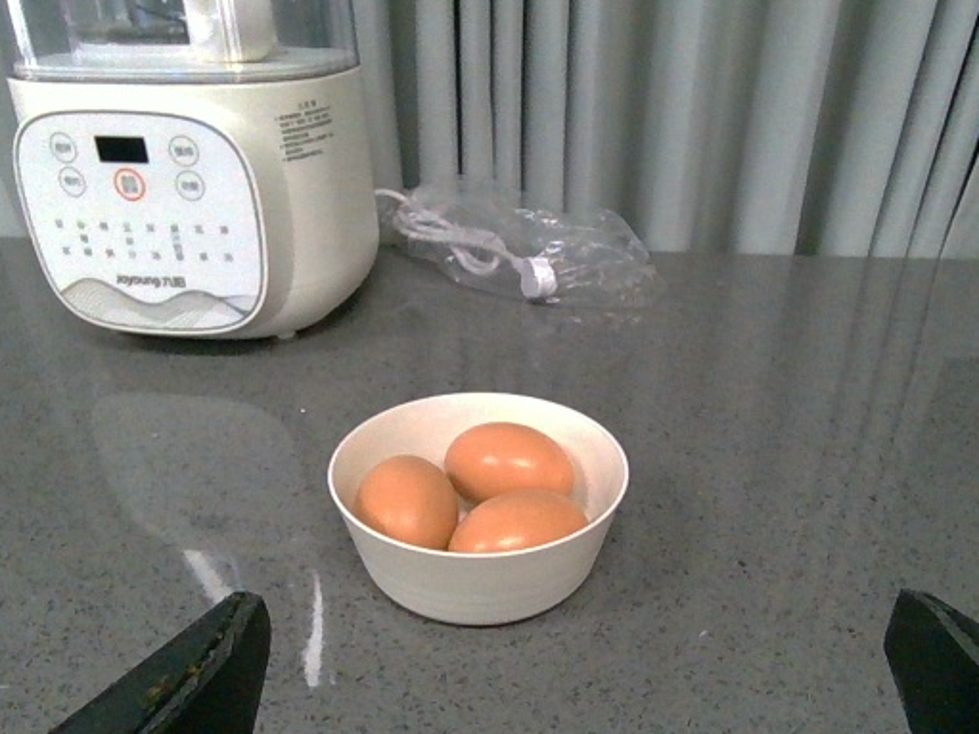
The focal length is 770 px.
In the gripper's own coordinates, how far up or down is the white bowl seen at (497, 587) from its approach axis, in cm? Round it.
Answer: 11 cm down
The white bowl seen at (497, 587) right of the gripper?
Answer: No
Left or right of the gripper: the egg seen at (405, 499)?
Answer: Left
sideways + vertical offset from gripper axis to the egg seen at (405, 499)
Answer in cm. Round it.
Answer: 5 cm left and 10 cm down
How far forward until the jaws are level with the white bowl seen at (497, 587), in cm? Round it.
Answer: 13 cm
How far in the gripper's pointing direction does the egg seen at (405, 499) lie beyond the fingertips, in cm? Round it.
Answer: 17 cm
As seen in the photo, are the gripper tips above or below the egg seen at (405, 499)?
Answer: Below
